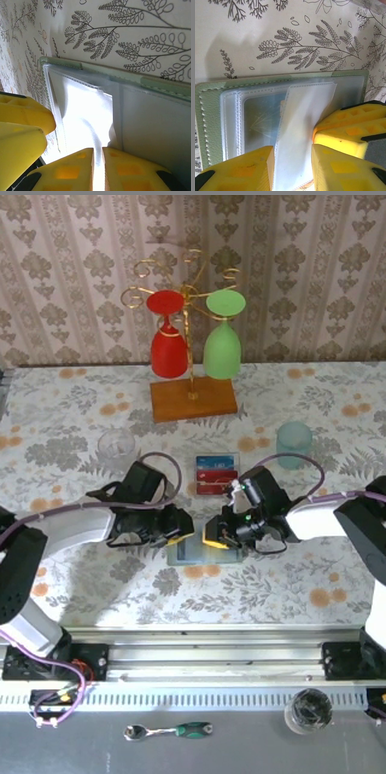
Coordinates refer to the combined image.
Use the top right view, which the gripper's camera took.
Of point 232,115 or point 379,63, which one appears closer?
point 232,115

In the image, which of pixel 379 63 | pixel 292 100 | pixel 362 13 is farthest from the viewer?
pixel 379 63

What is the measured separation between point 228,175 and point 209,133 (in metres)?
0.030

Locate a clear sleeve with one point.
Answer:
(304, 107)

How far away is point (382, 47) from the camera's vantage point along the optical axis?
17.3 centimetres

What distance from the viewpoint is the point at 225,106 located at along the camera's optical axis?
84 millimetres

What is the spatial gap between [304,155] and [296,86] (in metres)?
0.065

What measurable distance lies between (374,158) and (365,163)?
37 mm

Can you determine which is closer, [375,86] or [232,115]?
[232,115]

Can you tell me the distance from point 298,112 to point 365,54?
9.7cm

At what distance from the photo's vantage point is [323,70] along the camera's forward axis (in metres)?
0.126

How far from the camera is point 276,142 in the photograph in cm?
11.3

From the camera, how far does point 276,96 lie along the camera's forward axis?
101mm

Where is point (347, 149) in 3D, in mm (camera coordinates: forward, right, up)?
(100, 37, -35)

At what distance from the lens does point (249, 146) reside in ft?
0.330

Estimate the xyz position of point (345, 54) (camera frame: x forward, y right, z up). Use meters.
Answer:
(0.137, 0.049, 0.036)

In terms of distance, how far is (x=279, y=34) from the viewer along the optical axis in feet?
0.304

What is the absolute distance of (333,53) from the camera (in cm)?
12.6
